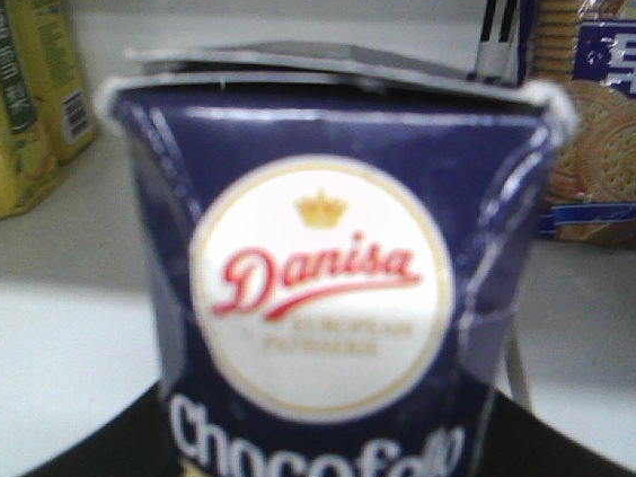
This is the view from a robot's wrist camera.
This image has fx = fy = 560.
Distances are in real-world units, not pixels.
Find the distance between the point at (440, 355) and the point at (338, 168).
0.9 inches.
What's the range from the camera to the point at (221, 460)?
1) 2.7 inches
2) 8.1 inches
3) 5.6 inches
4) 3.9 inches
1
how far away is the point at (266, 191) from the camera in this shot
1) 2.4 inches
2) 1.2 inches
1
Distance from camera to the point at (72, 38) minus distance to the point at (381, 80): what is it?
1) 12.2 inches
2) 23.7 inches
1
